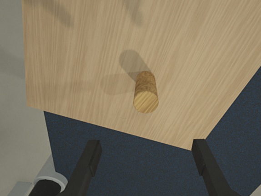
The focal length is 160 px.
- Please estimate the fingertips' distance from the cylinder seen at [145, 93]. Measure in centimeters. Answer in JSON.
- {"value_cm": 10}
